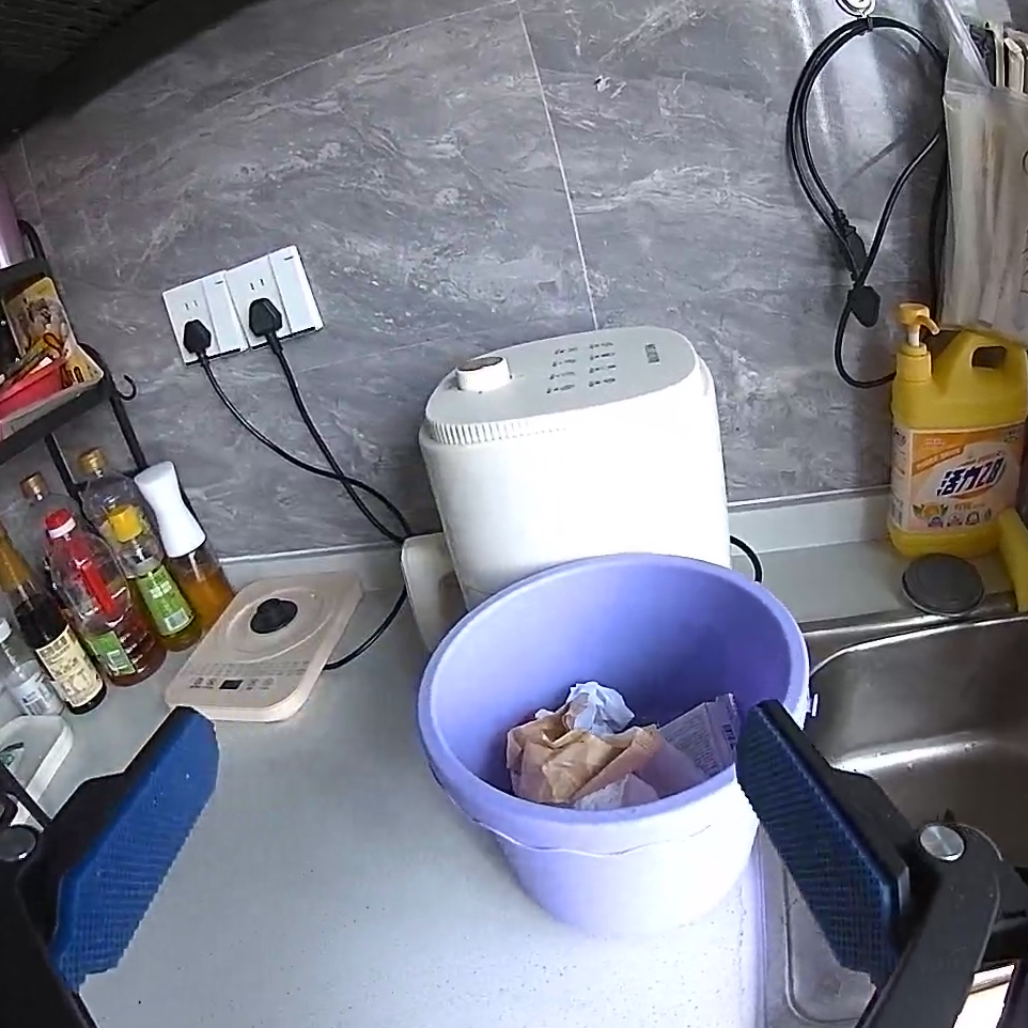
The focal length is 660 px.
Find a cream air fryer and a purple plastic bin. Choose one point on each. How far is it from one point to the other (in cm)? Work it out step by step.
Cream air fryer: at (581, 445), depth ≈ 37.6 cm
Purple plastic bin: at (676, 633), depth ≈ 38.8 cm
Difference in the image plane ≈ 12.9 cm
Depth difference = 38.8 − 37.6 = 1.2 cm
Straight-line distance = √(difference in the image plane² + depth difference²) = √(12.9² + 1.2²) = 13.0 cm
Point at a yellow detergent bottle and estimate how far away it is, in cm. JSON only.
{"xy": [962, 406], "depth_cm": 44.3}
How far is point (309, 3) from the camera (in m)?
0.457
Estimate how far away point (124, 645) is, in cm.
67.1
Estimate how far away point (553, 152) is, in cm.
49.9
